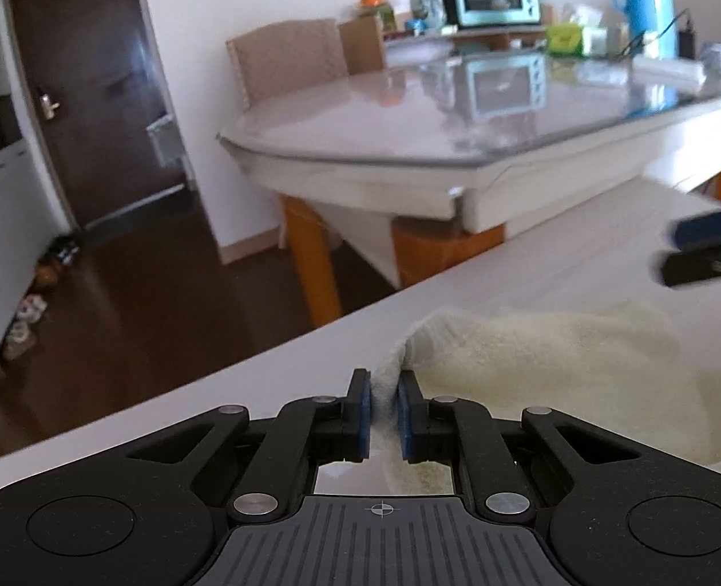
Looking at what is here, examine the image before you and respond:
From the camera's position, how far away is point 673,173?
0.483 meters

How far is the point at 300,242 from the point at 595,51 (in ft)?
2.882

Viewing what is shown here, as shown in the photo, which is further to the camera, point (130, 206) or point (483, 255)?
point (130, 206)

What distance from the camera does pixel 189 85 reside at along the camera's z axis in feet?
4.778

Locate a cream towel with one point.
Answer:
(551,362)

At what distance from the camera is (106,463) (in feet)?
0.213

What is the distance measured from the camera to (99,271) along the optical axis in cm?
218.6

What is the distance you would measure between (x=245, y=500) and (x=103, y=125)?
340.8 cm

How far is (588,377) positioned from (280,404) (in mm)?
195

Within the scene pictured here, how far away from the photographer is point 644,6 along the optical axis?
0.653 m

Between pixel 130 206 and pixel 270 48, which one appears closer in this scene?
pixel 270 48

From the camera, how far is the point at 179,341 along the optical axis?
150.3cm

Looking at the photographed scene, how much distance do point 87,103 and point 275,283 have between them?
7.494ft

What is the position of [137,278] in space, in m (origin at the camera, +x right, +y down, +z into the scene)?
(-1.143, -0.064, 1.988)

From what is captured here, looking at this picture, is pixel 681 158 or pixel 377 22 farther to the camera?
pixel 377 22

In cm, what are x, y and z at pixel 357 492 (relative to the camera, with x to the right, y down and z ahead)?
(-0.2, 10.8, 21.4)

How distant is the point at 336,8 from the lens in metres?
1.493

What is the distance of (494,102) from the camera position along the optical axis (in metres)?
0.490
